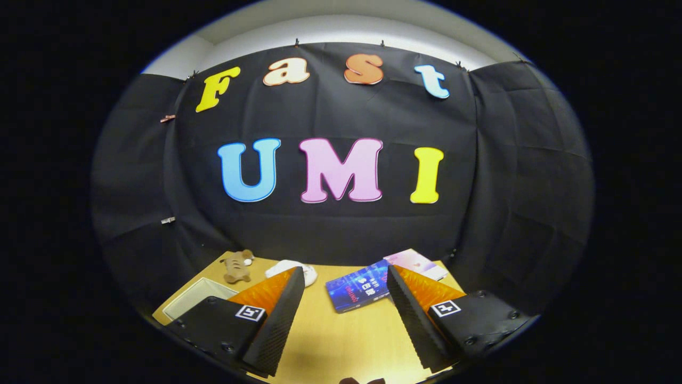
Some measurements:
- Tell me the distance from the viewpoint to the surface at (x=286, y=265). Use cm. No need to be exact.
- 56 centimetres
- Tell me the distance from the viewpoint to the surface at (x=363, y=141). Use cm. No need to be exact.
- 71 centimetres
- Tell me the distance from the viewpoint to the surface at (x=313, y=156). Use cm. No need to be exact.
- 72 centimetres
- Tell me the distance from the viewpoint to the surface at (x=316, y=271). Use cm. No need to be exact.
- 71 centimetres
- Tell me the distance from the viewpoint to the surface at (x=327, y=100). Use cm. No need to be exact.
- 66 centimetres
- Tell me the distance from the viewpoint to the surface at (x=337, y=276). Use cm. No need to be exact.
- 67 centimetres
